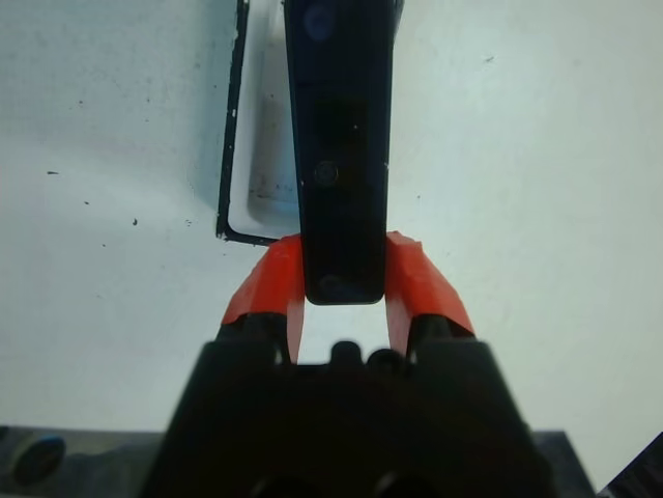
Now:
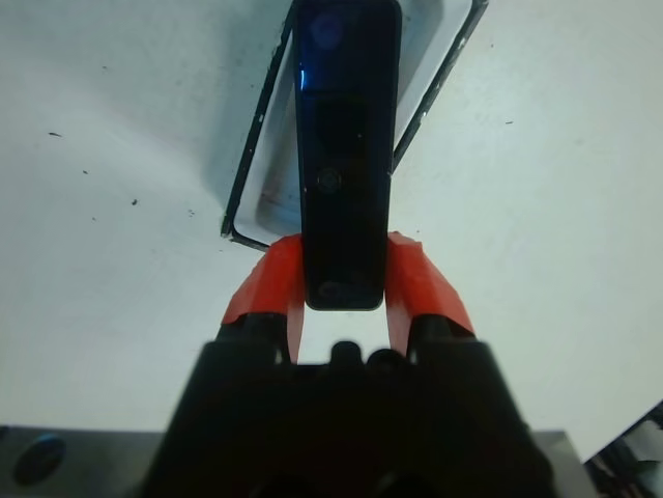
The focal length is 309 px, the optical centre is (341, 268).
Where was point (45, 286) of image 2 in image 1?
[73, 318]
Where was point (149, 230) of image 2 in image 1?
[154, 247]
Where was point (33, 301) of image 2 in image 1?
[66, 334]
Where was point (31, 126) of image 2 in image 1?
[29, 169]
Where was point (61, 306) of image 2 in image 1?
[92, 334]
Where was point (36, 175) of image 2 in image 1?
[43, 214]
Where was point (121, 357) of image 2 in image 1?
[157, 375]
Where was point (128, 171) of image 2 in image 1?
[122, 194]
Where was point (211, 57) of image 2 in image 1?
[171, 67]
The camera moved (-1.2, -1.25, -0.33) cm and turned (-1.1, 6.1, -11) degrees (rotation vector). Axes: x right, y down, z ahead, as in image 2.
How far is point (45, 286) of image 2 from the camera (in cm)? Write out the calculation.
In image 1: (73, 318)
Lens distortion: small
Without the rotation = (73, 318) rotated by (1.1, -6.1, 11) degrees = (5, 256)
Disparity in x = 5 − 45 = -40 px
Pixels from centre = 5 − 341 = -336 px
Depth = (focal length × move right − pixels from centre × move ahead) / disparity = (309 × (-1.2) − (-336) × (-0.33)) / (-40) = (-370.8 − 110.88) / (-40) = -481.68 / (-40) = 12.0 cm
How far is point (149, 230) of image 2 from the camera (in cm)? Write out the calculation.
In image 1: (154, 247)
Lens distortion: small
Without the rotation = (154, 247) rotated by (1.1, -6.1, 11) degrees = (114, 198)
Disparity in x = 114 − 149 = -35 px
Pixels from centre = 114 − 341 = -227 px
Depth = (focal length × move right − pixels from centre × move ahead) / disparity = (309 × (-1.2) − (-227) × (-0.33)) / (-35) = (-370.8 − 74.91) / (-35) = -445.71 / (-35) = 12.7 cm
